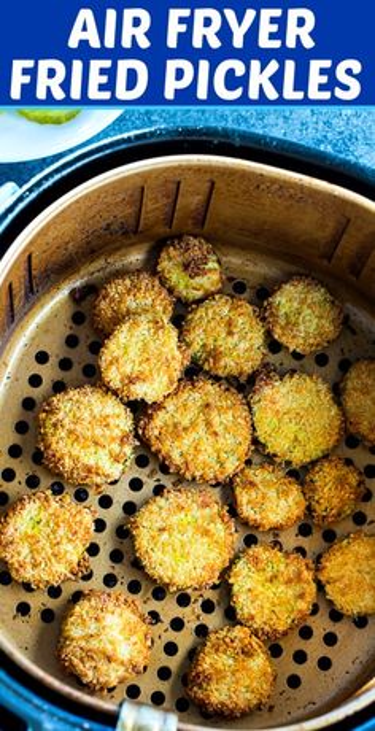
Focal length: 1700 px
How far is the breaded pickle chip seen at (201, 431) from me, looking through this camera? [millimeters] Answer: 745 mm
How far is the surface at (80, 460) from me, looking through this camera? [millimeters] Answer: 734 mm
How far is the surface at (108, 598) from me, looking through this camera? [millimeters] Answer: 725 mm
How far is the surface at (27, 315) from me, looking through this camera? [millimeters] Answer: 758 mm
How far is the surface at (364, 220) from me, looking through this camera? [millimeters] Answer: 716 mm
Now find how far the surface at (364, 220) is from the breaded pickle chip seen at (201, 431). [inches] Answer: 4.6 in
